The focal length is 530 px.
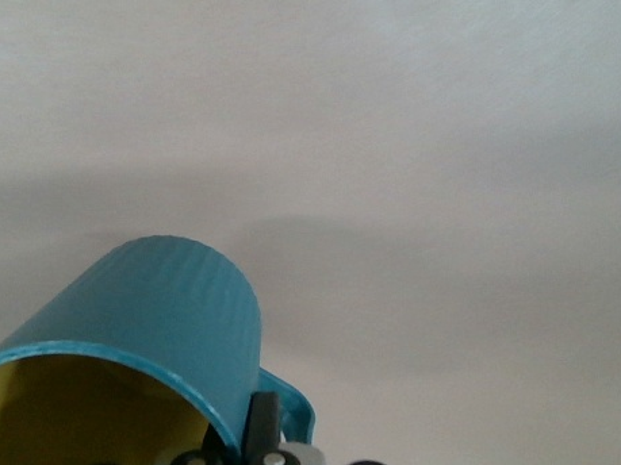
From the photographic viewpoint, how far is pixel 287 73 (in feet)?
0.86

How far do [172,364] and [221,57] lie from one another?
0.18 metres

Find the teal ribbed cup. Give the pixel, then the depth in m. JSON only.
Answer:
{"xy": [163, 315], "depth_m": 0.137}

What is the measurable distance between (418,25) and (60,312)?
214 mm

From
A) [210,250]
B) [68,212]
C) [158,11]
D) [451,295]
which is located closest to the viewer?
[210,250]

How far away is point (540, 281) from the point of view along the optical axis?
29.7 cm

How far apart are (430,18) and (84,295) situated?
21.0cm

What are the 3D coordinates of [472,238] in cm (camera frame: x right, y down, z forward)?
(8.8, 0.3, 28.9)

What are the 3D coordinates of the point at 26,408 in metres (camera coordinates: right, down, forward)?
(-0.093, 0.058, 0.166)

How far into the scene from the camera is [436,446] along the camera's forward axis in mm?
321

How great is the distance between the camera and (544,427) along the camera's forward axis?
321mm

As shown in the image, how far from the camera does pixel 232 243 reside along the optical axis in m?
0.28

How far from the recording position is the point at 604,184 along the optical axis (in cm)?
28.5

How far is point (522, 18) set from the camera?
262mm

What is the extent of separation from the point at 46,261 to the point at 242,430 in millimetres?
197

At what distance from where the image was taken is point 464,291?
0.974ft

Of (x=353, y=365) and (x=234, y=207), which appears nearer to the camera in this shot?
(x=234, y=207)

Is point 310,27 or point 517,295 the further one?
point 517,295
